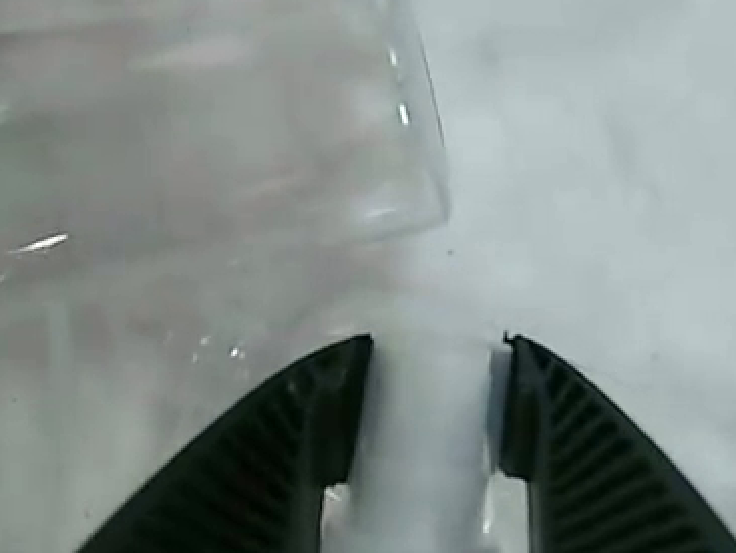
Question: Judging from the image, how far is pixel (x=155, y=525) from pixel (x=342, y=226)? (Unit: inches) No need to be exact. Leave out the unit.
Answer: 3

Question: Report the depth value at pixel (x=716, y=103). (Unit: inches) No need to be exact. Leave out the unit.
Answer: 6

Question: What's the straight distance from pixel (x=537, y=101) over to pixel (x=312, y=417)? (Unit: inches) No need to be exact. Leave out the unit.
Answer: 3

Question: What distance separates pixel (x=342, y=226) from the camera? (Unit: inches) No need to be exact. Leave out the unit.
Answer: 6

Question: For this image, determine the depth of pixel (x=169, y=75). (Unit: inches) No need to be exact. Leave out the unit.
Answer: 6

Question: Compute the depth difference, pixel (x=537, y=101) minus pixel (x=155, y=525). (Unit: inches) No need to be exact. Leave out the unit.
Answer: 2

